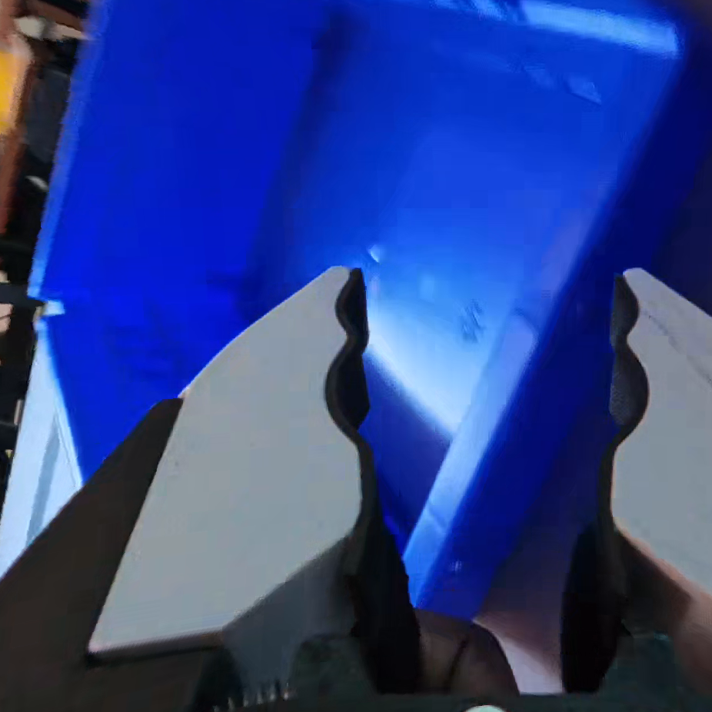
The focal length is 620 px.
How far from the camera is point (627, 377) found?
95mm

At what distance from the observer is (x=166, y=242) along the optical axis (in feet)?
1.255

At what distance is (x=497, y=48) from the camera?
21.4cm

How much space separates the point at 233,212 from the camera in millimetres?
383

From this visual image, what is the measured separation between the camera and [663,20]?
11.8 cm

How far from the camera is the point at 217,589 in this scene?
7.2 cm

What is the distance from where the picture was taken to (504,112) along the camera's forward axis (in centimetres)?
21.6

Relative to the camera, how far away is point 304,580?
70 millimetres

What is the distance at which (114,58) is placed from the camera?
32.3cm
